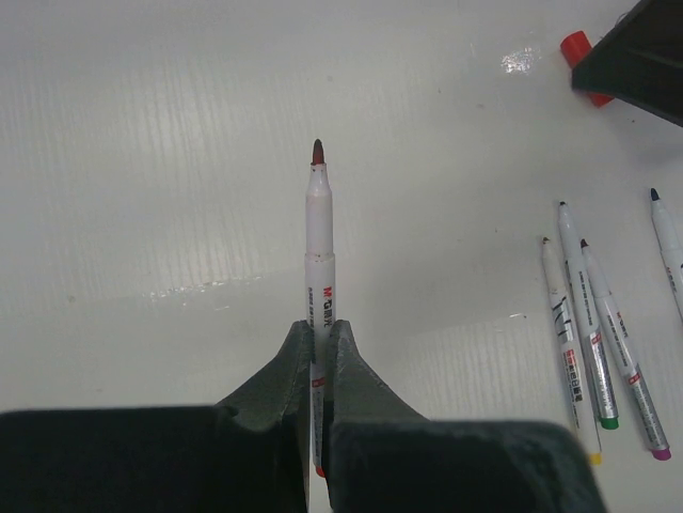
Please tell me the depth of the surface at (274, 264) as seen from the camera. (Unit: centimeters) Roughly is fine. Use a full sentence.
From where the picture was taken, the surface at (274, 264) is about 23 centimeters away.
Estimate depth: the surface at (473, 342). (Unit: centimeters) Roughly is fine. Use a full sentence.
The range from the camera to the surface at (473, 342) is 23 centimeters.
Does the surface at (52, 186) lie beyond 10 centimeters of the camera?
Yes
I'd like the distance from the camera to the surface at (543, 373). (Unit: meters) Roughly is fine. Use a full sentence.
The surface at (543, 373) appears at a camera distance of 0.23 meters.
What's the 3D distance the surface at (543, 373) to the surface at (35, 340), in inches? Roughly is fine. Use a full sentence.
The actual distance between the surface at (543, 373) and the surface at (35, 340) is close to 11 inches.
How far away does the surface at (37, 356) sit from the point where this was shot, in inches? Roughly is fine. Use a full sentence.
The camera is separated from the surface at (37, 356) by 9 inches.
